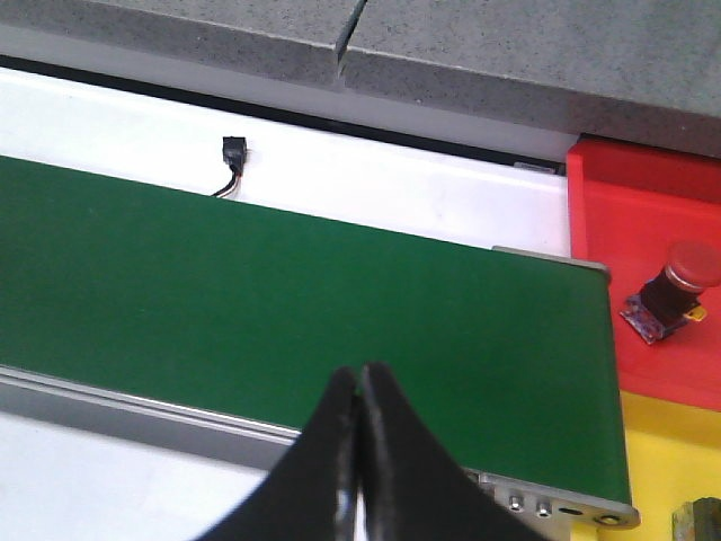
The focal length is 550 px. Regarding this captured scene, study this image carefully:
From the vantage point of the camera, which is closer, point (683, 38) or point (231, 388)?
point (231, 388)

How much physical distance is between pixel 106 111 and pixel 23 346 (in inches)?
12.19

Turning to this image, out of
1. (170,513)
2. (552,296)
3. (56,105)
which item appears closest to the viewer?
(170,513)

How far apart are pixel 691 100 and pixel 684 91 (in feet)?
0.040

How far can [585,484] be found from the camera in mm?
278

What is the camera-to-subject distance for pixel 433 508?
0.066 metres

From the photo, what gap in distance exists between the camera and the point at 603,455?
0.945ft

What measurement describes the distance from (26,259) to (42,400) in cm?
8.7

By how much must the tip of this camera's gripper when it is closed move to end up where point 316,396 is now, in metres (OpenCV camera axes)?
(-0.025, 0.042, 0.181)

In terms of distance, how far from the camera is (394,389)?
0.098 m

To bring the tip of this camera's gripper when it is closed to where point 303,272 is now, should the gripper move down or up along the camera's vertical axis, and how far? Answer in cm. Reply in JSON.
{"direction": "up", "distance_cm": 2.3}

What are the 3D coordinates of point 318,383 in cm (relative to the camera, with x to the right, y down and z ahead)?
(-2.1, 6.9, 30.2)

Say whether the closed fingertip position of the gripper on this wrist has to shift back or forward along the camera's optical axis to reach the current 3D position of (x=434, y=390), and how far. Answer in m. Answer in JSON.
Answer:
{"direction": "forward", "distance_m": 0.188}

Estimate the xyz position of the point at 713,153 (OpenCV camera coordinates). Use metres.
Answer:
(0.297, -0.086, 0.467)

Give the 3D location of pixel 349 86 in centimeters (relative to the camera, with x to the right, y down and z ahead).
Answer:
(-0.7, -15.2, 49.4)

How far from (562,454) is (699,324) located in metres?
0.215

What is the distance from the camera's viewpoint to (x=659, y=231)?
1.594ft

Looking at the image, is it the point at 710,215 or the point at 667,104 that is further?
the point at 710,215

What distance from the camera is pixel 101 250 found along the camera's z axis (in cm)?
34.9

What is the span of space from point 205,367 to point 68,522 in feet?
0.391

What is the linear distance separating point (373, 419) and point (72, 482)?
310 millimetres

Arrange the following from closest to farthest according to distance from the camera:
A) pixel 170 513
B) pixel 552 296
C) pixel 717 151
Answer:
pixel 170 513
pixel 552 296
pixel 717 151

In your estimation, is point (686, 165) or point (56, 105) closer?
point (686, 165)

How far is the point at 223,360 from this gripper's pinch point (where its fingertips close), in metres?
0.206

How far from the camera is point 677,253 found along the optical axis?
1.219 feet

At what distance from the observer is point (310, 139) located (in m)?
0.535

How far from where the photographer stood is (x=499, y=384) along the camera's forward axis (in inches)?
12.18
